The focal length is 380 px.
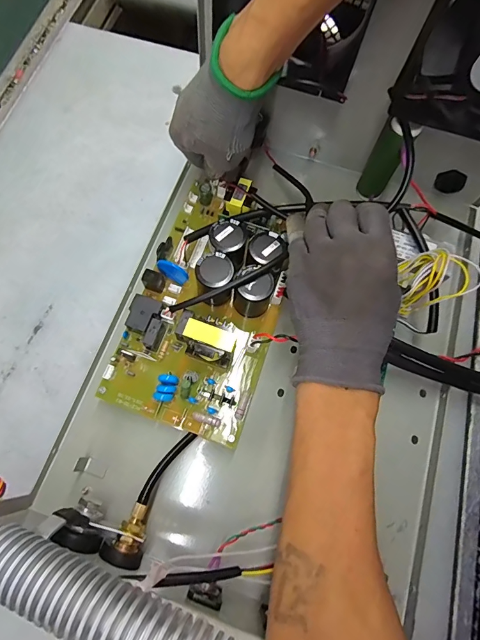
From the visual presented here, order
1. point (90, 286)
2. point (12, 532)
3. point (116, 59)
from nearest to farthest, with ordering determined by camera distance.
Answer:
point (12, 532)
point (90, 286)
point (116, 59)

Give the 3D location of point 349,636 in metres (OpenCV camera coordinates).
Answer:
(0.058, 0.169, 0.206)

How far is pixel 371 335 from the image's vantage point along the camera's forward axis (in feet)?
0.89

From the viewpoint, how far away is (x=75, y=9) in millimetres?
537

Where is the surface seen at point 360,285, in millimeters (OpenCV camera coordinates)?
(84, -24, 267)

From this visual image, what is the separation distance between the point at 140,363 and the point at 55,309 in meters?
0.13

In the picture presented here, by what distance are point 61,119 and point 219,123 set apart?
294 millimetres

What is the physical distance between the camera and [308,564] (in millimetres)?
227

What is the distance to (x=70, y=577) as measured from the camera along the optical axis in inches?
7.52

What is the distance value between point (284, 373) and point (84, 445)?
204 mm

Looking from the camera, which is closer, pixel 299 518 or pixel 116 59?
pixel 299 518

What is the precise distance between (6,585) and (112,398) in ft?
0.53

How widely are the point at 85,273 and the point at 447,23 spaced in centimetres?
38.4

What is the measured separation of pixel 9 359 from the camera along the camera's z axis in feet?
1.24

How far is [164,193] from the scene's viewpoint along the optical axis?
0.45 m

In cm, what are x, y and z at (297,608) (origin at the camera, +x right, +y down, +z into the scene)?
(3.2, 16.3, 21.6)

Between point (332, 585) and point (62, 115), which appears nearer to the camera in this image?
point (332, 585)

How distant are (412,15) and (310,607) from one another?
0.43m

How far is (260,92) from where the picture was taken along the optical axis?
0.26m

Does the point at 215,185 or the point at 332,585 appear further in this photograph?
the point at 215,185

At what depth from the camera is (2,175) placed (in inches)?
17.21

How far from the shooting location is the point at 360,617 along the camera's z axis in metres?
0.21

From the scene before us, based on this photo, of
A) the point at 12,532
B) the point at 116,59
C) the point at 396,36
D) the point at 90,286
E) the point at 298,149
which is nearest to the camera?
the point at 12,532
